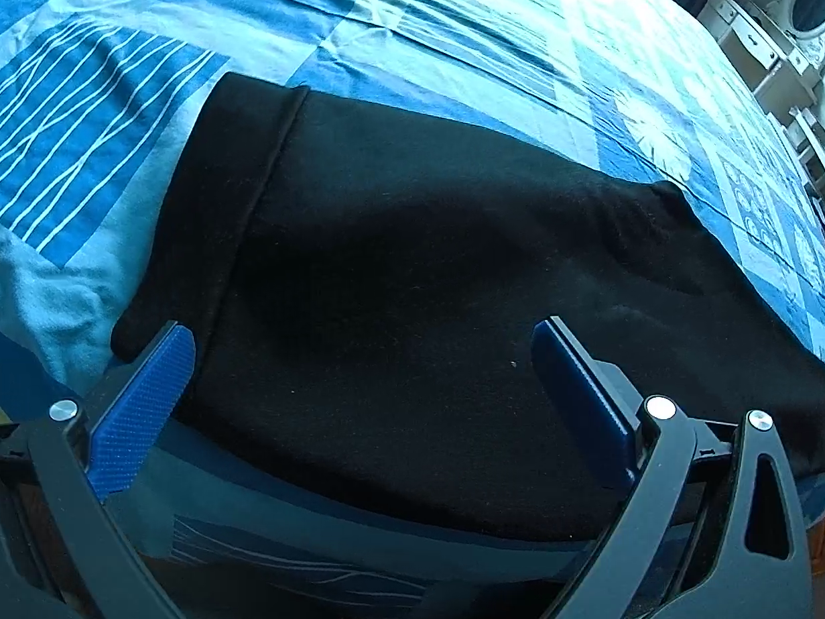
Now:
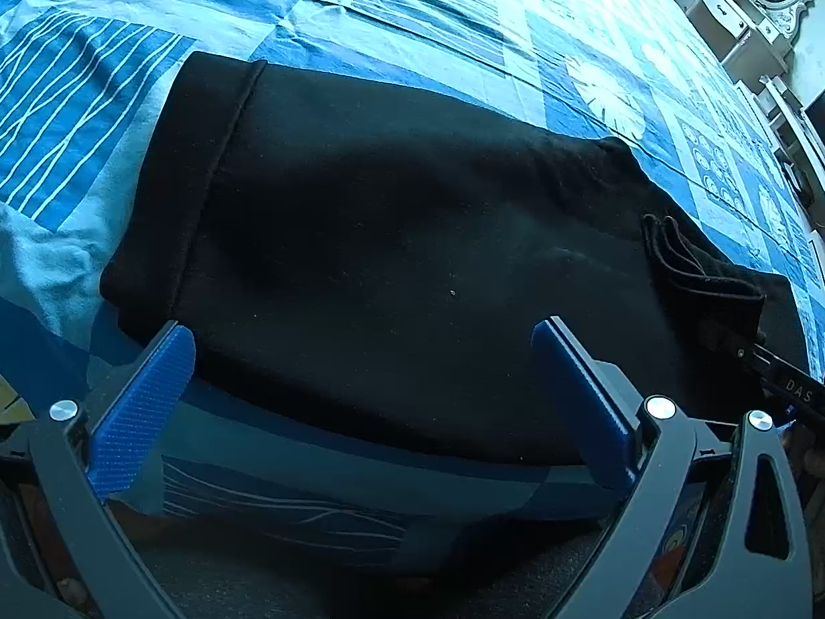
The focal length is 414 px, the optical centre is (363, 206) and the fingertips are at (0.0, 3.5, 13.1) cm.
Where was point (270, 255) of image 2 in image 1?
[311, 318]
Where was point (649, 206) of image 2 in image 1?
[702, 256]
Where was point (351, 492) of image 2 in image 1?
[379, 560]
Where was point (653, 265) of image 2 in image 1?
[706, 320]
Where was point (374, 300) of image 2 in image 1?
[428, 371]
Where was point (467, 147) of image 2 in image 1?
[527, 193]
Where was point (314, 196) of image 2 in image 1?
[364, 249]
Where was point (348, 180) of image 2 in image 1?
[403, 230]
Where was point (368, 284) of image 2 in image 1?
[421, 354]
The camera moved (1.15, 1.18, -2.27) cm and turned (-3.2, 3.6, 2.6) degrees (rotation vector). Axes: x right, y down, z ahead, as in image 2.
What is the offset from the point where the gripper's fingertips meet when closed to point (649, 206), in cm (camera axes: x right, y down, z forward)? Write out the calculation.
In image 1: (702, 256)
Lens distortion: too large to triangulate
Estimated depth ≈ 26.9 cm
Right of the camera ≈ 22.5 cm
Down from the camera ≈ 0.1 cm
Offset = (right, down, depth) − fingertips = (22.5, 0.1, 26.9) − (0.0, 3.5, 13.1) = (22.5, -3.4, 13.8) cm
Between the fingers? no
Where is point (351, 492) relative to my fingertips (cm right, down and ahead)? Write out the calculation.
In image 1: (379, 560)
Lens distortion: too large to triangulate
Estimated depth ≈ 16.0 cm
Right of the camera ≈ -0.6 cm
Down from the camera ≈ 13.4 cm
Offset = (right, down, depth) − fingertips = (-0.6, 13.4, 16.0) − (0.0, 3.5, 13.1) = (-0.6, 9.9, 2.9) cm
Between the fingers? no
